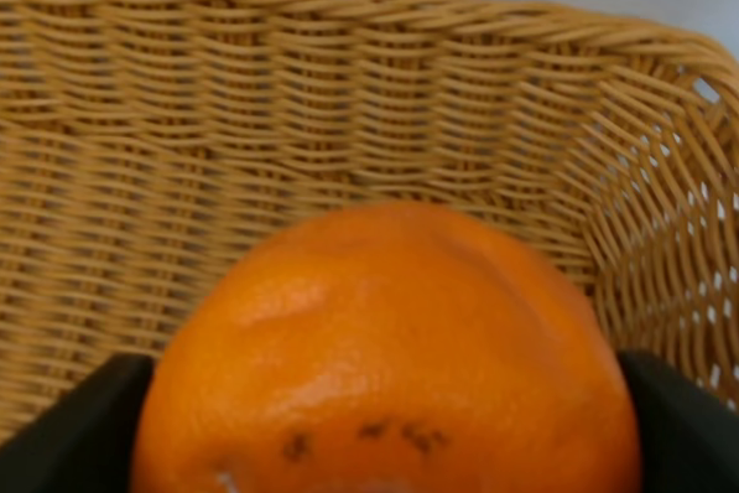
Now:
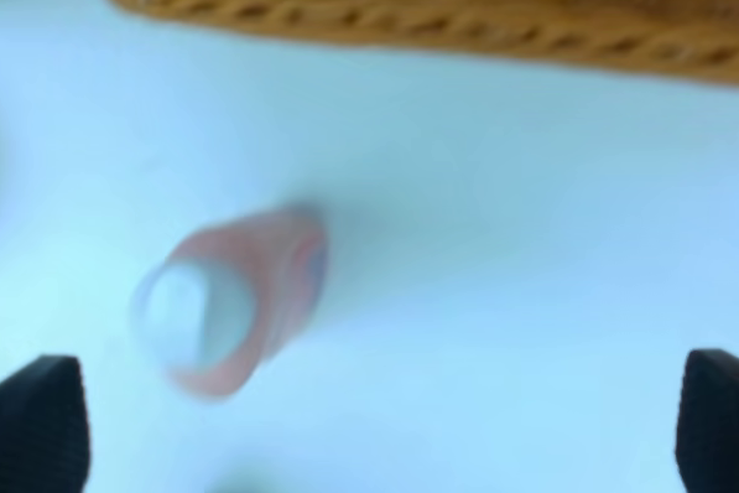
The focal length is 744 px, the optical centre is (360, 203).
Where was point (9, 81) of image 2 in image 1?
out of view
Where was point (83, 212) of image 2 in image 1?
out of view
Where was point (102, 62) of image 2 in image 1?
out of view
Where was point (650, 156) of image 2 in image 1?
out of view
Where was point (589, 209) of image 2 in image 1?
out of view
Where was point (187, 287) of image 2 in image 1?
out of view
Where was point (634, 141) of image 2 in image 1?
out of view
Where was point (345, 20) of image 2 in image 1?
out of view
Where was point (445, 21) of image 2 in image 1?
out of view
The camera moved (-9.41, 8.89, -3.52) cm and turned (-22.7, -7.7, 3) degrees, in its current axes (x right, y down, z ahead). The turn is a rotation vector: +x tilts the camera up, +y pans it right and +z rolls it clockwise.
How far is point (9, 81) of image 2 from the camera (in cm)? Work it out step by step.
Same point in image 1: out of view, so can't triangulate
Depth ≈ 30.2 cm
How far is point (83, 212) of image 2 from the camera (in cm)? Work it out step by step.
Same point in image 1: out of view, so can't triangulate
Depth ≈ 29.9 cm
